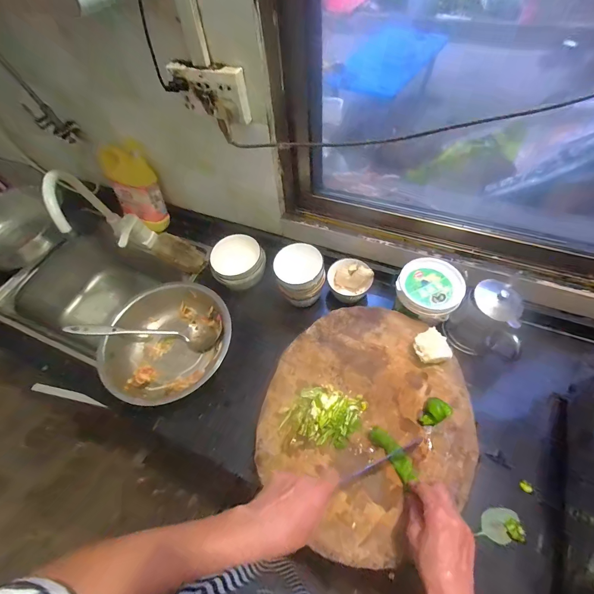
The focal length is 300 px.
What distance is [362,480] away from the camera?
0.472 metres

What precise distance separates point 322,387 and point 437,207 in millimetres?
538

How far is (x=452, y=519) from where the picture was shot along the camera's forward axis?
37.8 cm

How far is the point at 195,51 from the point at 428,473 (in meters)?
0.801

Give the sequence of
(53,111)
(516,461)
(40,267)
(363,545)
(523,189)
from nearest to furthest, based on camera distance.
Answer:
(363,545), (516,461), (523,189), (53,111), (40,267)

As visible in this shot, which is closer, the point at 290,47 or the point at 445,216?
the point at 290,47

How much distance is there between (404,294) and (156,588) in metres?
0.554

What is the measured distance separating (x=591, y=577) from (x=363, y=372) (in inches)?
15.56

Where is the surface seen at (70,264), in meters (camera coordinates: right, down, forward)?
(-0.743, -0.107, 0.972)

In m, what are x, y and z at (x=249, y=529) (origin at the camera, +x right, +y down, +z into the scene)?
(-0.053, 0.258, 0.329)

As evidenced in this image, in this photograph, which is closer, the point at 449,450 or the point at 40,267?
the point at 449,450

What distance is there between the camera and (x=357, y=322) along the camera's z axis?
62.6 centimetres

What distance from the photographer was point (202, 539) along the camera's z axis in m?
0.315

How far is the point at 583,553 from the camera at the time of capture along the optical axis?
42.3cm

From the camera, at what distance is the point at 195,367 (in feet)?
2.240

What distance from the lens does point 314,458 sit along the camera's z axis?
49.9 centimetres

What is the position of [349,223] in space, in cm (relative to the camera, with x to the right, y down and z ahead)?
(13.3, -18.8, 75.4)

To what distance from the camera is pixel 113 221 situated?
848 mm

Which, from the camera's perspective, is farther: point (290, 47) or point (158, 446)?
point (158, 446)

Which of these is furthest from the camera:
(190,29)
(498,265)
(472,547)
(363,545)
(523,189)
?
(523,189)

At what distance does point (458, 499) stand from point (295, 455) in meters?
0.259

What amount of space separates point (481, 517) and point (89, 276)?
4.087ft

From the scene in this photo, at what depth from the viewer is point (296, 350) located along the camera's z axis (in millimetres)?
601
